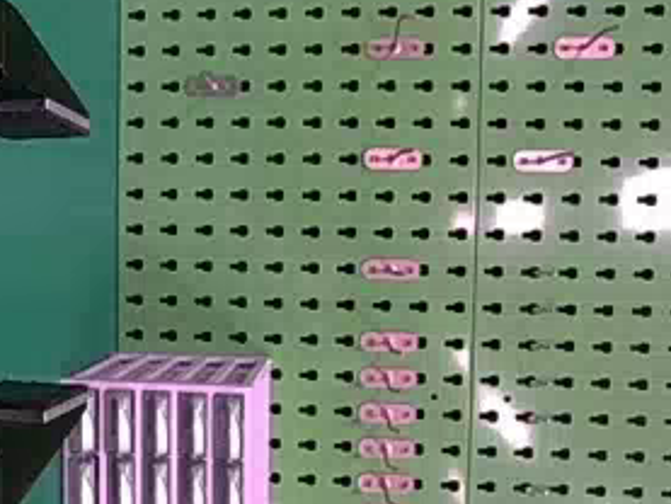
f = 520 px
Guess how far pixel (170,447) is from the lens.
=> About 57.0 centimetres
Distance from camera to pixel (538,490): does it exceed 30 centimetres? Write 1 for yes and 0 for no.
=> 1
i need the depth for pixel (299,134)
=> About 71.6 centimetres
